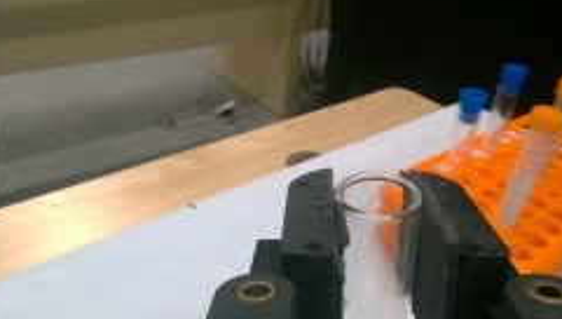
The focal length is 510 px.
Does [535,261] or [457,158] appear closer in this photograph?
[535,261]

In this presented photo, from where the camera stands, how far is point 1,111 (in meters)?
1.96

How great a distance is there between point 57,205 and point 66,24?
1.20 meters

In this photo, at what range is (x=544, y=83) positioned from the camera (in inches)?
44.64

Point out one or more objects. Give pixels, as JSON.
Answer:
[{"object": "uncapped clear test tube", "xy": [368, 313]}]

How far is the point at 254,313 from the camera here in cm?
6.6

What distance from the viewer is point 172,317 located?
30.7 centimetres

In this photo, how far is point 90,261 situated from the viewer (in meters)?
0.34

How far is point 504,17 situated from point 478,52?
0.363ft

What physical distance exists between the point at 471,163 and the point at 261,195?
17.4 cm

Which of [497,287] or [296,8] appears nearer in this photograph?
[497,287]

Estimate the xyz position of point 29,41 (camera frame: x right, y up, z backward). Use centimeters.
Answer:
(-66.8, 31.1, -143.7)

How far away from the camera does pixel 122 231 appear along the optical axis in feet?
1.32

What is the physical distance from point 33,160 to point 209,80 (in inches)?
35.38

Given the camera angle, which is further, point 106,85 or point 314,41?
point 106,85

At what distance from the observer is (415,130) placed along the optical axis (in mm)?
553

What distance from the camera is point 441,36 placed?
135.9 cm

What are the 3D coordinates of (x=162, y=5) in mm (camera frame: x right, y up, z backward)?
(-356, 463, -1627)
